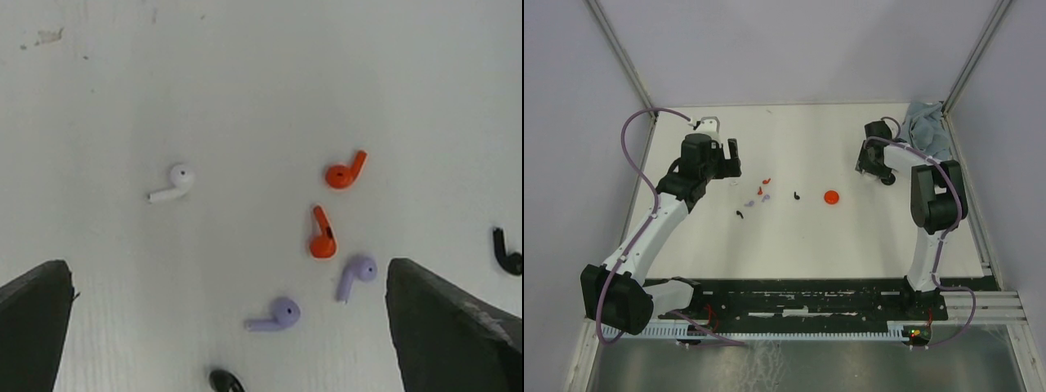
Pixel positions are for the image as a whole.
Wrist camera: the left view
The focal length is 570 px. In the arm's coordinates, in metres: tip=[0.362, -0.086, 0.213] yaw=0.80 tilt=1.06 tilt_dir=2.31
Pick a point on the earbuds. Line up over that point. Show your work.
Earbuds: pixel (276, 315)
Where the gripper would land: (198, 290)
Error right in the picture ≈ 0.047 m
Error up in the picture ≈ -0.016 m
Picture right, in the arm's axes = (cos(yaw), sin(yaw)) = (cos(0.80), sin(0.80)) = (0.697, 0.717)
Picture up, in the arm's axes = (-sin(yaw), cos(yaw)) = (-0.717, 0.697)
Move = error right × picture right + error up × picture up = 0.047 × (0.697, 0.717) + (-0.016) × (-0.717, 0.697) = (0.044, 0.023) m
Target = tip + move = (0.362, -0.086) + (0.044, 0.023) = (0.406, -0.063) m
Length of the move = √(0.044² + 0.023²) = 0.050 m
Lined up before moving (within 0.02 m)? 0.050 ≥ 0.02, so no
